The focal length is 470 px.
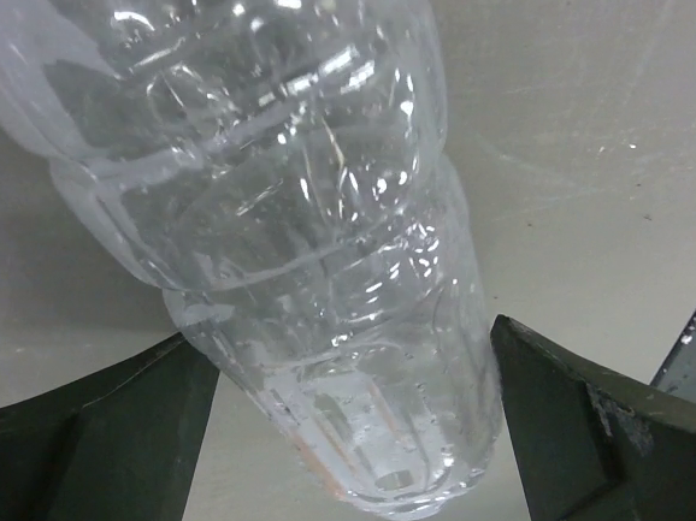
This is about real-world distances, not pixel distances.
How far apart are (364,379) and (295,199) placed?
2.10 inches

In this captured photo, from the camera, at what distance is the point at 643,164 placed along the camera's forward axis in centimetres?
14.7

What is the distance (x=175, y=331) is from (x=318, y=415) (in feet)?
0.176

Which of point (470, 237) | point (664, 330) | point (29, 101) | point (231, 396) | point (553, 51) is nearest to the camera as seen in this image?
point (29, 101)

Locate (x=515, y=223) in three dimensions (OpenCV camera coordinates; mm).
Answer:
(54, -12, 150)

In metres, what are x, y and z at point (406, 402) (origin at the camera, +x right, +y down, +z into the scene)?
(0.017, 0.041, 0.133)

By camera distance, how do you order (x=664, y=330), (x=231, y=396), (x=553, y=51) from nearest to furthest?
(x=553, y=51), (x=231, y=396), (x=664, y=330)

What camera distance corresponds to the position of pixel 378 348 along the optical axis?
0.125m

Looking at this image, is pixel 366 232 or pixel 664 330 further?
pixel 664 330

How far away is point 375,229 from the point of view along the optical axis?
114 millimetres

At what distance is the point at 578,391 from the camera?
0.300ft

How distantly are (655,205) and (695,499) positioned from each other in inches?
4.95

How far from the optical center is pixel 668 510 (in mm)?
65

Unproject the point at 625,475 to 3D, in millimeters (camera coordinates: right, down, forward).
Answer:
(46, 35, 75)

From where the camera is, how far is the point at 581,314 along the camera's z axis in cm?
18.5

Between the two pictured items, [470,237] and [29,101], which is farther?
[470,237]

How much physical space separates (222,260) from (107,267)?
4.4 centimetres

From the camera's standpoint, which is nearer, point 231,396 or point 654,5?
point 654,5

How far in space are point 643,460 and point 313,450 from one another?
92 millimetres

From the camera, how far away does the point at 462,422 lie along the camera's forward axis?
144mm

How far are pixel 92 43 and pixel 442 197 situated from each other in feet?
0.288

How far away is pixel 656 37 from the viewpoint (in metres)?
0.123

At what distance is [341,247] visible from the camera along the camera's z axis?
0.112 m
